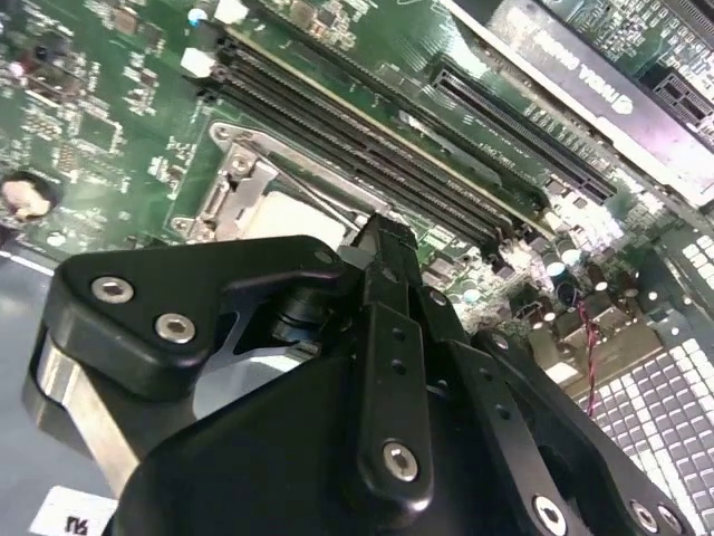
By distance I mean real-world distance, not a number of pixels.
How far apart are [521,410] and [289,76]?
5.41 inches

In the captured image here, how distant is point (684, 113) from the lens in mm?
161

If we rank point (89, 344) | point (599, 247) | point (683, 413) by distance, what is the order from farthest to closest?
point (599, 247), point (683, 413), point (89, 344)

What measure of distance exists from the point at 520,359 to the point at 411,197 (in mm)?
97

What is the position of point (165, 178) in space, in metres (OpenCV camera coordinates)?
(-0.087, -0.039, 0.201)

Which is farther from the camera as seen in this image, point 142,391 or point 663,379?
point 663,379

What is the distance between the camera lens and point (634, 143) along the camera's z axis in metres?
0.10

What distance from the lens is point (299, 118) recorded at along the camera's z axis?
17.8 centimetres

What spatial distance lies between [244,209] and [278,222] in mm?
16

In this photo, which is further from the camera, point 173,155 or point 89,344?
point 173,155

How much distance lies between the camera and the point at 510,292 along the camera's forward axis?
0.23m

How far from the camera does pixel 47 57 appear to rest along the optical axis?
165mm

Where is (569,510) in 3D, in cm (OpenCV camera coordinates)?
(3.3, 3.8, 6.8)

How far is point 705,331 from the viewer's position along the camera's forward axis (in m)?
0.18

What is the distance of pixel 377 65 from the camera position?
163 millimetres

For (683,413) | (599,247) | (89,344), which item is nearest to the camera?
(89,344)

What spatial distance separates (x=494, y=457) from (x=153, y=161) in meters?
0.18

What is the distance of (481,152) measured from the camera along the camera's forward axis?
0.18 m

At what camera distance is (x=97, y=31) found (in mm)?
161

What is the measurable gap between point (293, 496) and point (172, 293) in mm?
41

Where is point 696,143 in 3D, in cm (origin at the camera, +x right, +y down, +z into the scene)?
(8.0, -2.9, 10.3)

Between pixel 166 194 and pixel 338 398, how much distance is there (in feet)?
0.53

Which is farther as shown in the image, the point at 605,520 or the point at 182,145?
the point at 182,145
